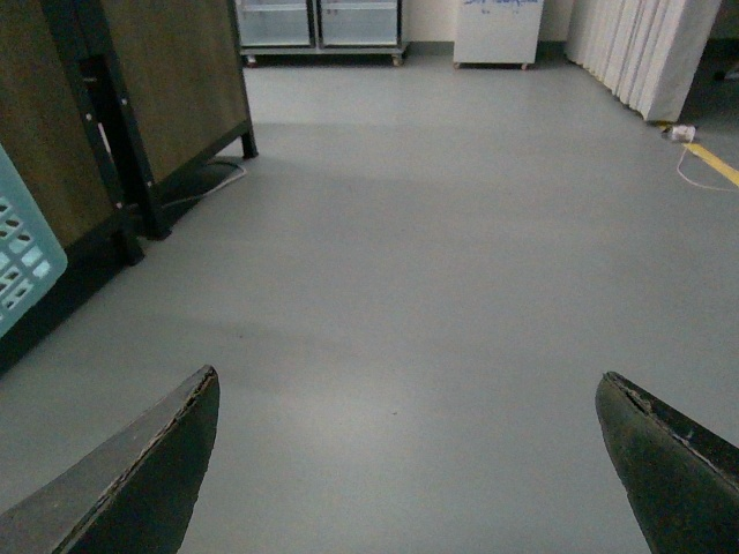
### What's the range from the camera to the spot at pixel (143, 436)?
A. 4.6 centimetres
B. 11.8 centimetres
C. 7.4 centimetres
C. 7.4 centimetres

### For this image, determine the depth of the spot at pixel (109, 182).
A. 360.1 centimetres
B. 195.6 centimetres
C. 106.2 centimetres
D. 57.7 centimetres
C. 106.2 centimetres

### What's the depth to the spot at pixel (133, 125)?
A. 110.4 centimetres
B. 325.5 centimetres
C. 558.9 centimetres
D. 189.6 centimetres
A. 110.4 centimetres

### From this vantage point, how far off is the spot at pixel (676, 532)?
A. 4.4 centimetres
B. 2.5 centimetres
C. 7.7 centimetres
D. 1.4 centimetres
C. 7.7 centimetres

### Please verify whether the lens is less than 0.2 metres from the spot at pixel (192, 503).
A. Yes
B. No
A. Yes

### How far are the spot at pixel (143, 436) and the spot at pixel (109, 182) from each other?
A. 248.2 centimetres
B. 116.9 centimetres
B. 116.9 centimetres

